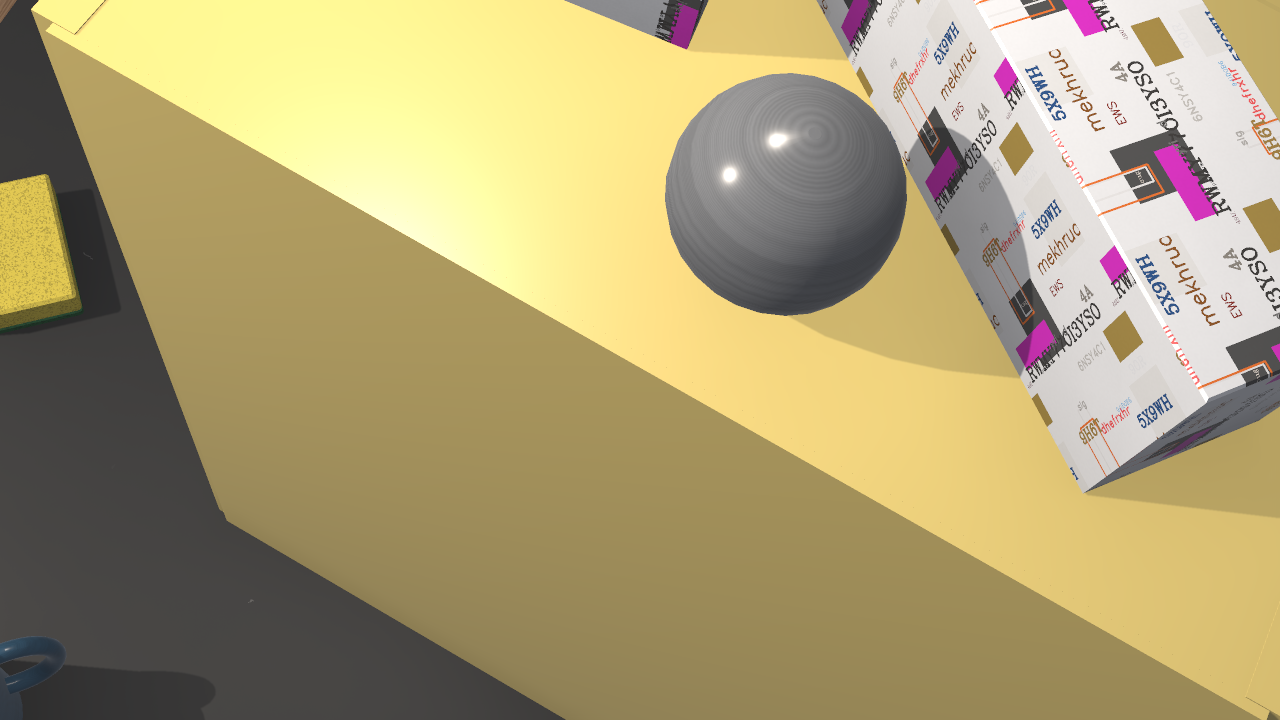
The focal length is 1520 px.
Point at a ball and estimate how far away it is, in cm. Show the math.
Location: (786, 194)
Edges: (748, 308), (824, 79)
Size in the image = √((824 - 748)² + (308 - 79)²) = 241 px
Real size ≈ 6.4 cm
Distance = focal length · real size / size in the image = 1520 · 6.4 / 241 = 40.4 cm
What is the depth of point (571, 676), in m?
0.80
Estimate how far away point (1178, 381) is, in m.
0.38
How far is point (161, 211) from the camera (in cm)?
52.5
